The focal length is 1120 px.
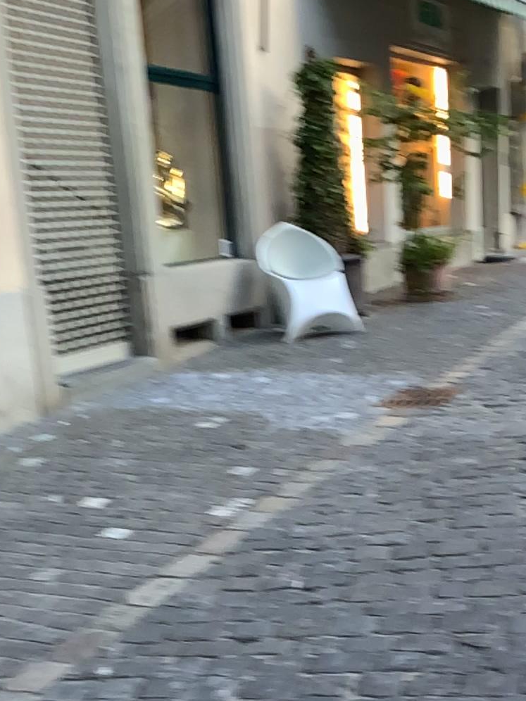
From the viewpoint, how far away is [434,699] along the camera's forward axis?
101 inches

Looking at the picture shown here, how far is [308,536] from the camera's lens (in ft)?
12.8

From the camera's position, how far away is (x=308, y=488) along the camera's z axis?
4.47 meters

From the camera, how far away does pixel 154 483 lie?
474 cm

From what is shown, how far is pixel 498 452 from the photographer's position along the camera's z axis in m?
4.62

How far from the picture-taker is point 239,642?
3093mm

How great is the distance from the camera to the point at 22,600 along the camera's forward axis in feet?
11.8
